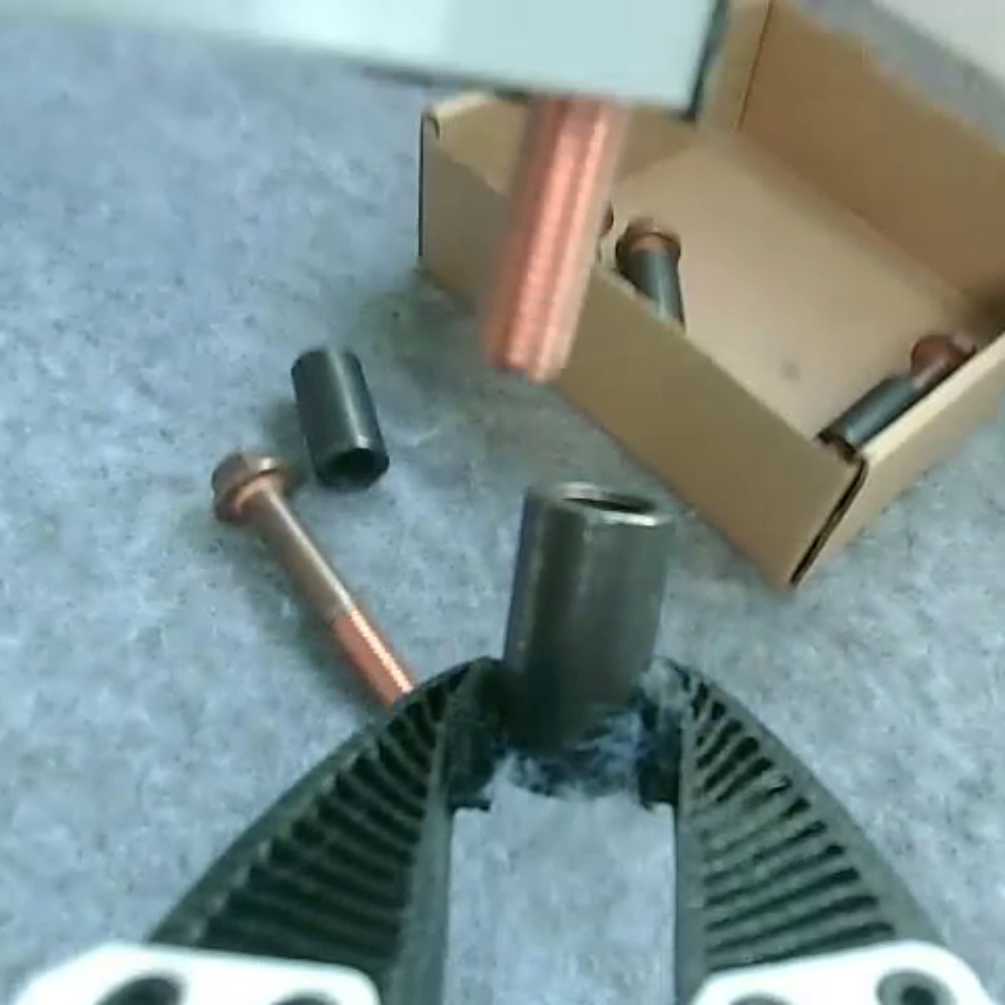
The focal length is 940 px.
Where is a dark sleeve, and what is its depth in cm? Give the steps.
Location: (593, 595)
Edge pixels: (566, 744), (602, 489)
Apparent span = sqrt((602 - 566)^2 + (744 - 489)^2) = 258 px
Physical span ≈ 2.9 cm
Depth = focal length * physical span / apparent span = 940 * 2.9 / 258 = 10.6 cm
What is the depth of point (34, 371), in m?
0.236
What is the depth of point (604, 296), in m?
0.230
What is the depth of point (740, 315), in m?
0.297
